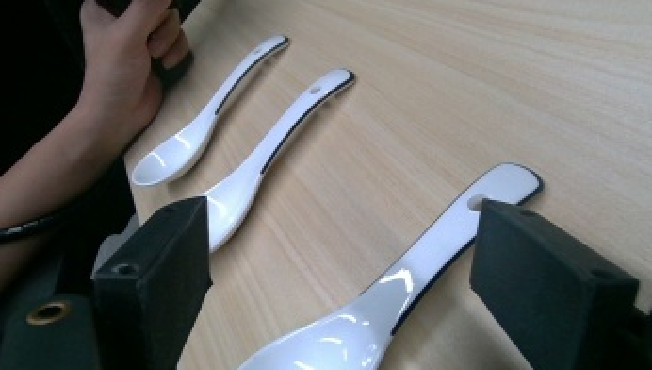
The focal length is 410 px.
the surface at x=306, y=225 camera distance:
7 inches
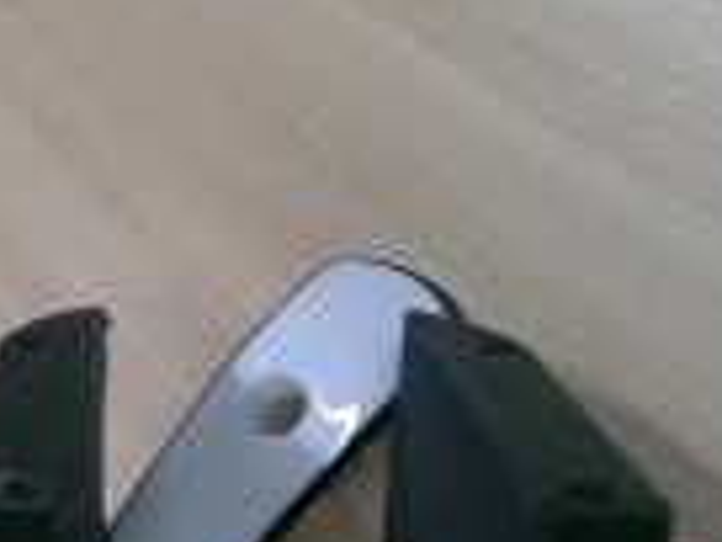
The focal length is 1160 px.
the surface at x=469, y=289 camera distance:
5 inches
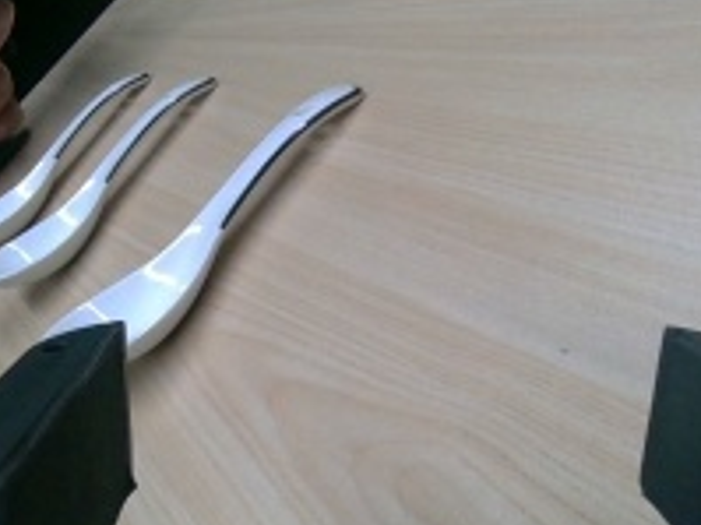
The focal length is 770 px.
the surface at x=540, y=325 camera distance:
6 inches
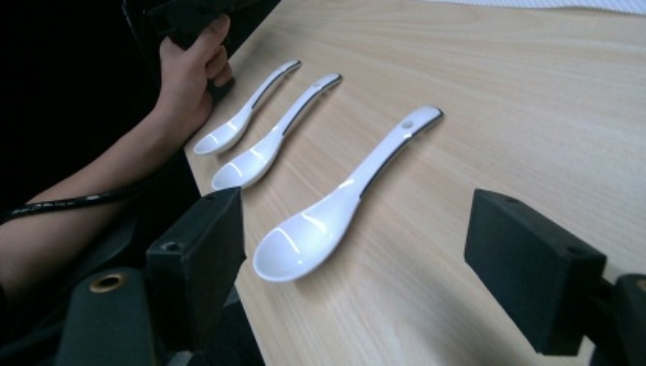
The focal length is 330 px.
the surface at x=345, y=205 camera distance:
7 inches
